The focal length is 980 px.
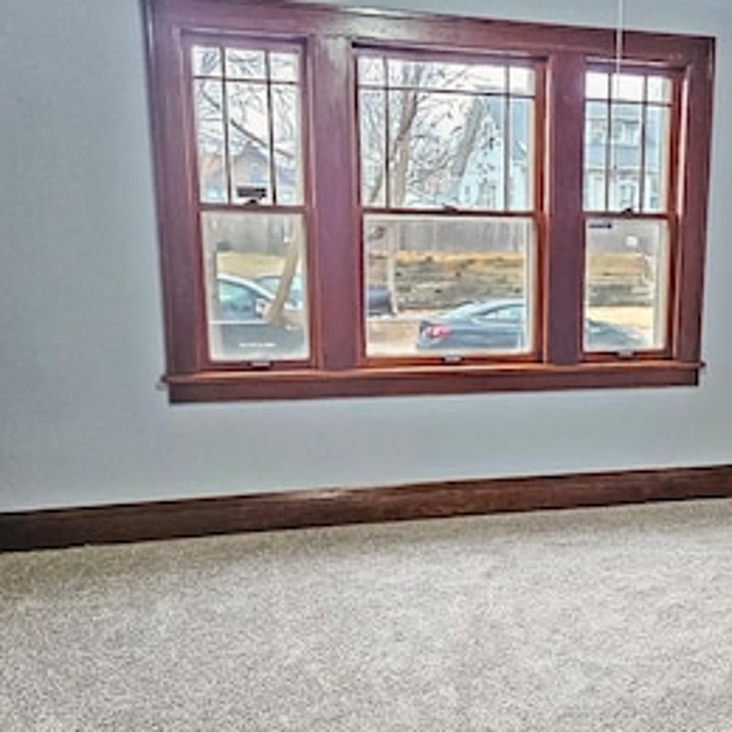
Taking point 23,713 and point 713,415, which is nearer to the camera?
point 23,713

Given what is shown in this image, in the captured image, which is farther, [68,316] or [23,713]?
[68,316]

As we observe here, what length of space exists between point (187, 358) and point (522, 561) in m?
1.62

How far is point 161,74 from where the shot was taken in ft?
13.5

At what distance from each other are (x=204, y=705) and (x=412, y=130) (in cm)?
263

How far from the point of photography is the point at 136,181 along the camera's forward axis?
416 cm

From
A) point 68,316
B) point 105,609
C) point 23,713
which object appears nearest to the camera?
point 23,713

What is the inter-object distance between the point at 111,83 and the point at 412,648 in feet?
8.09

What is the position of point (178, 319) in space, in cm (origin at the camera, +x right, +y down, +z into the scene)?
(-73, -17, 424)

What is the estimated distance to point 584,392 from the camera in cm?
455

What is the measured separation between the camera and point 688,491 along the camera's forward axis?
4.64 m

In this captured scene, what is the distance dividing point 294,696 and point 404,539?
143 centimetres

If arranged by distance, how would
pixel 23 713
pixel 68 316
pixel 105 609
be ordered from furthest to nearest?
pixel 68 316 > pixel 105 609 > pixel 23 713

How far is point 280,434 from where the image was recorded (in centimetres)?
437

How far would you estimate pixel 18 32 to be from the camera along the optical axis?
13.2ft

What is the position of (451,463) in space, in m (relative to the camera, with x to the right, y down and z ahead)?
(0.41, 0.45, 4.50)

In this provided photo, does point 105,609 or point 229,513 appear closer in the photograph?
point 105,609

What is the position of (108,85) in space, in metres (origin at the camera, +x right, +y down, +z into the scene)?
(-0.94, -1.05, 4.10)

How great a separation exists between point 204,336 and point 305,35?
128 cm

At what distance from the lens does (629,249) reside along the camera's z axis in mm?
4603

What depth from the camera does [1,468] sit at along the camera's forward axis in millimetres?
4225

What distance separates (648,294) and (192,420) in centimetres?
219

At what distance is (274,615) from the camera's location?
3411 millimetres
